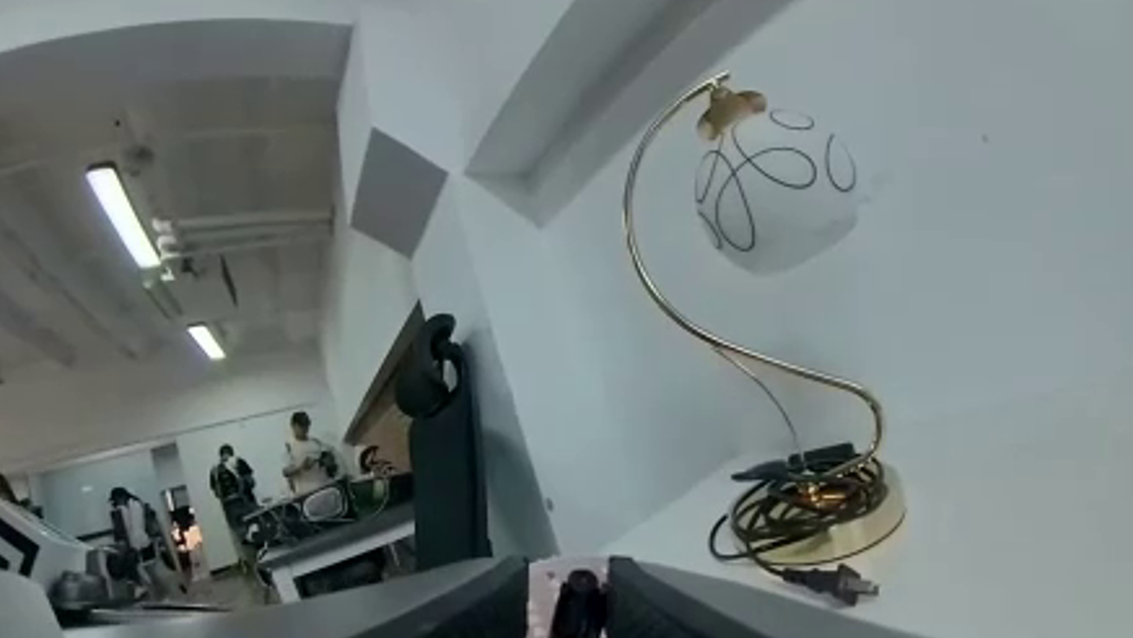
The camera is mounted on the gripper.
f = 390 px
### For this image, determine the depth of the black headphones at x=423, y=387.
Depth: 771 mm.

